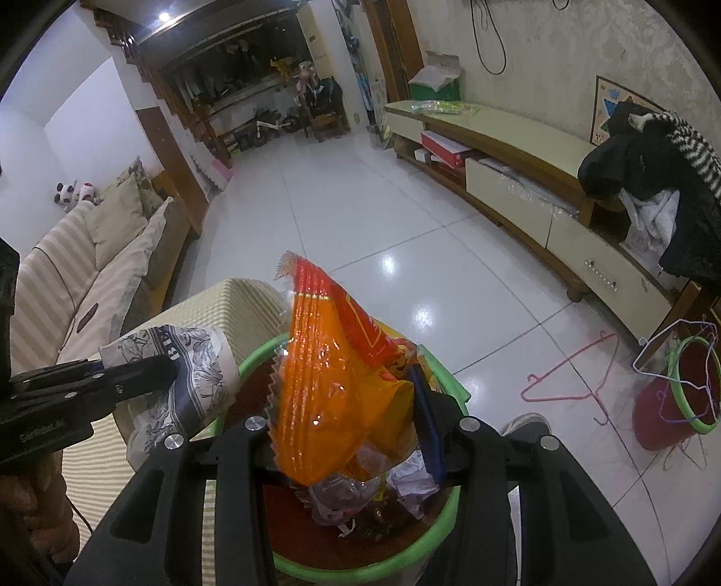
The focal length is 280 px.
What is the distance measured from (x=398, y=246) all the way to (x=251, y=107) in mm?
4127

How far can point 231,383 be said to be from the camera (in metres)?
0.14

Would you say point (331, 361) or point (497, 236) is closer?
point (331, 361)

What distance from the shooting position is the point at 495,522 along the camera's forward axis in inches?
1.62

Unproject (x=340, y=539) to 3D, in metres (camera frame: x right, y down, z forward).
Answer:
(-0.025, 0.284, 0.244)

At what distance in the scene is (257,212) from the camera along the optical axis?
1.73 meters

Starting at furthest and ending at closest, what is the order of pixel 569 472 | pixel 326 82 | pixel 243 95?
pixel 243 95 → pixel 326 82 → pixel 569 472

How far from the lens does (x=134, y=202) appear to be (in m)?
1.16

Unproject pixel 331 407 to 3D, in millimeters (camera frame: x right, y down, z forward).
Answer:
(-9, 32, 80)

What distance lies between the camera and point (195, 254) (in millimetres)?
1608

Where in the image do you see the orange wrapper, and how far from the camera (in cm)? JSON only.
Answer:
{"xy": [334, 375], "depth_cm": 8.6}

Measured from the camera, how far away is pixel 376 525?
231 millimetres

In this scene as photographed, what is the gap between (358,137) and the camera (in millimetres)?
2385

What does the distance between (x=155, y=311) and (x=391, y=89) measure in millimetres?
2392

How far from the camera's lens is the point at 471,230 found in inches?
42.14

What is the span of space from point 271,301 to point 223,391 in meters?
0.43

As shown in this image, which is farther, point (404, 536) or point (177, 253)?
point (177, 253)

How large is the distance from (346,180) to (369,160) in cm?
34.4
